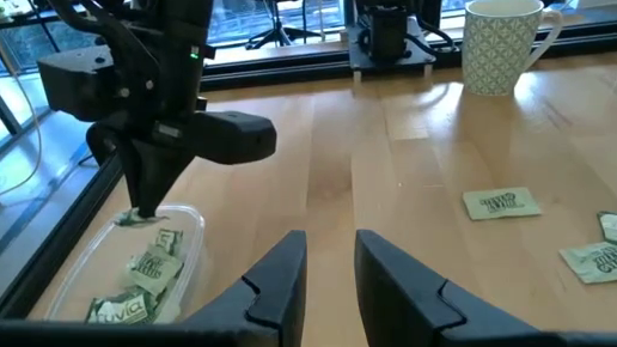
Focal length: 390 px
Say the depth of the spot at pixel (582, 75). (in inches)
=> It's 21.6 in away.
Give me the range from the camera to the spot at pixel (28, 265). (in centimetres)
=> The depth is 34.6 cm.
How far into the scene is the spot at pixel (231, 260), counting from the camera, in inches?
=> About 13.8 in from the camera.
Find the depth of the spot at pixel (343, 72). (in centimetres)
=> It's roughly 62.0 cm from the lens.
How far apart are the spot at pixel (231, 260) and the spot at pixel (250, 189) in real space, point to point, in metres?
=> Roughly 0.098 m.
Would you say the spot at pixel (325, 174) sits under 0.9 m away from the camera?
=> Yes.
